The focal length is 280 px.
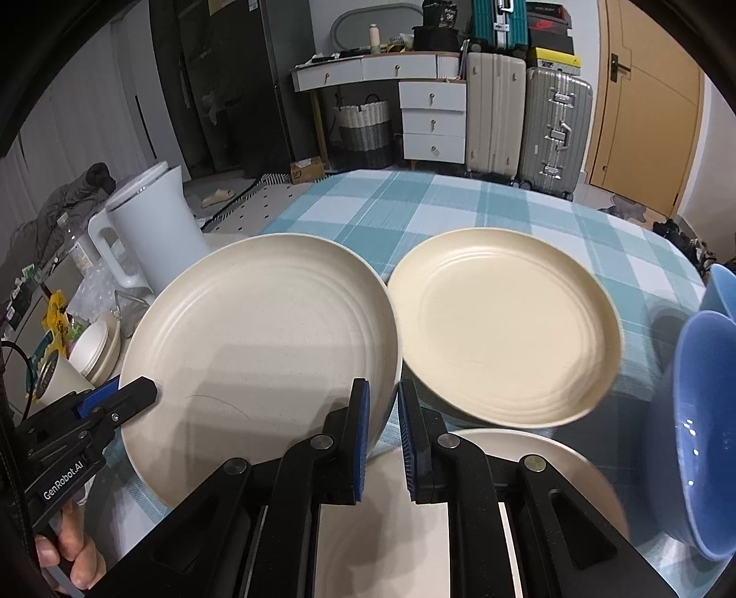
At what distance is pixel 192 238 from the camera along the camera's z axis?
0.462 m

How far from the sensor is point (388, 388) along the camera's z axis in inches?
5.18

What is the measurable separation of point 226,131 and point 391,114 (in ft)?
4.889

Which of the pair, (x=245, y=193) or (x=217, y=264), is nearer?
(x=217, y=264)

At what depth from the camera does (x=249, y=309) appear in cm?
19.2

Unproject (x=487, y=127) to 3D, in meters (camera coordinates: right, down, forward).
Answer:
(0.611, -1.087, 1.265)

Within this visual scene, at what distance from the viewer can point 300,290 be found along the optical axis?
19.5 centimetres

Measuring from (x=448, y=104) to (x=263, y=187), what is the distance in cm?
135.7

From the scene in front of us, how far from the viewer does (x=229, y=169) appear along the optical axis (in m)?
2.133

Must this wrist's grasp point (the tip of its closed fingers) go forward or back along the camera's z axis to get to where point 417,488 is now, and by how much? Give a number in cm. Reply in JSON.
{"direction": "back", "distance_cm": 6.6}

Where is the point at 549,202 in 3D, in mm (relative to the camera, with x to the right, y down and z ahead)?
(278, -189, 376)

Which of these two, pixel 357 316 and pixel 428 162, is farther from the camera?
pixel 428 162

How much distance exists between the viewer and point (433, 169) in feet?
5.419

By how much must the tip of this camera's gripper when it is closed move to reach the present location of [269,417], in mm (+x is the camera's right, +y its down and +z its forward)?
(-66, 22, 18)

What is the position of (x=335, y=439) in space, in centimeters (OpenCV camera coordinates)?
(-1.4, 3.6, 7.7)

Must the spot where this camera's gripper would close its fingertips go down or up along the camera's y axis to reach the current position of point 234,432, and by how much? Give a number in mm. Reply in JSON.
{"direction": "down", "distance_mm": 32}

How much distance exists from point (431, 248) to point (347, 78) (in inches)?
67.55

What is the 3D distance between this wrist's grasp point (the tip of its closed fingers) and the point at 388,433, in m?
0.061

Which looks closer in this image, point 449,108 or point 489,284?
point 489,284

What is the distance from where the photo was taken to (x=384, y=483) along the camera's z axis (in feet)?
0.458

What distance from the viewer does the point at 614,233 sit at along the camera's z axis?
0.318 m

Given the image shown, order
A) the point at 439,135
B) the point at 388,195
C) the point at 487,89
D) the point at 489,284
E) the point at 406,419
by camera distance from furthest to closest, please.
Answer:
1. the point at 439,135
2. the point at 487,89
3. the point at 388,195
4. the point at 489,284
5. the point at 406,419

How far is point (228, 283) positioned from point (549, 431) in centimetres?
27.2

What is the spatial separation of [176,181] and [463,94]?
1.515m

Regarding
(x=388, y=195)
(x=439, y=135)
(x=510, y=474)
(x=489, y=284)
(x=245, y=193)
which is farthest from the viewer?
(x=245, y=193)

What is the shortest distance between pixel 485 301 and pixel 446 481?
20.4 cm

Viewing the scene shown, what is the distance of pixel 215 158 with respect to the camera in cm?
206.4
